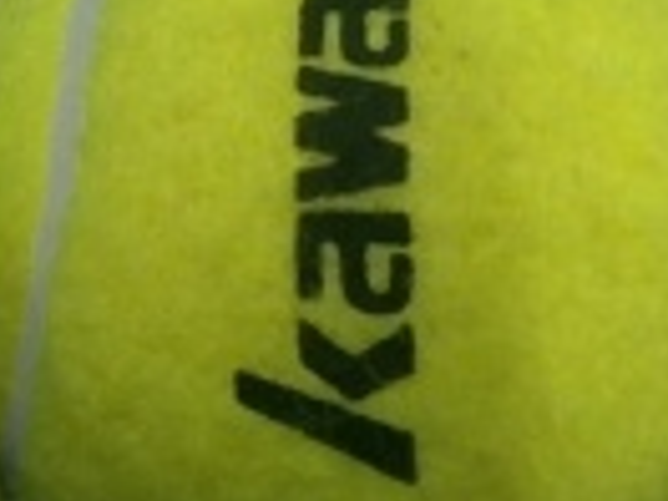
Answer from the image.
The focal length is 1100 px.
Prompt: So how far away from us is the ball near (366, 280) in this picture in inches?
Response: Approx. 2.6 inches

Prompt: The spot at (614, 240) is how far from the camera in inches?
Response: Approx. 2.7 inches

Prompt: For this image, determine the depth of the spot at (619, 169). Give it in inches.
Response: Approx. 2.8 inches

